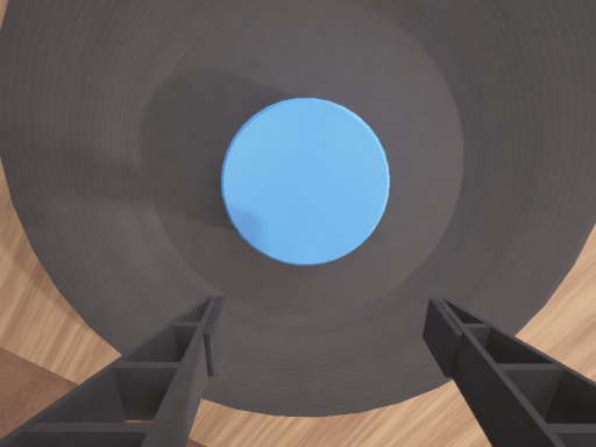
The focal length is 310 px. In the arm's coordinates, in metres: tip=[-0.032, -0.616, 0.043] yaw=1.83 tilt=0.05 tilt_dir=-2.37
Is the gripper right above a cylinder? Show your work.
Cylinder: at (305, 181)
Going straight down, the gripper lands at: (317, 248)
Error right in the picture ≈ -0.006 m
Error up in the picture ≈ 0.035 m
Picture right, in the arm's axes = (cos(yaw), sin(yaw)) = (cos(1.83), sin(1.83)) = (-0.256, 0.967)
Picture up, in the arm's axes = (-sin(yaw), cos(yaw)) = (-0.967, -0.256)
Move = error right · picture right + error up · picture up = -0.006 · (-0.256, 0.967) + 0.035 · (-0.967, -0.256) = (-0.032, -0.015) m
Goal = tip + move = (-0.032, -0.616) + (-0.032, -0.015) = (-0.064, -0.631) m
Distance to move = √((-0.032)² + (-0.015)²) = 0.035 m
Lined up (within 0.02 m)? 0.035 ≥ 0.02, so no
